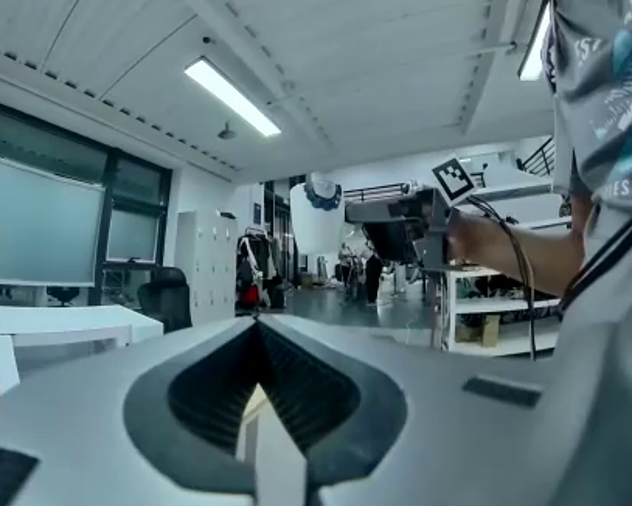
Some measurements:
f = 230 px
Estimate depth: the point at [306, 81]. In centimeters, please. 197.6 centimeters
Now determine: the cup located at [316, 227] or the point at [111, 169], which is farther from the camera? the point at [111, 169]
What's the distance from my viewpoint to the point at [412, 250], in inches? 13.9 inches
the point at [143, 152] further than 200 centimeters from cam yes
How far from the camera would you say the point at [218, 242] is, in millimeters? 3253 millimeters
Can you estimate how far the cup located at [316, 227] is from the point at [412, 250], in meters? 0.151 meters
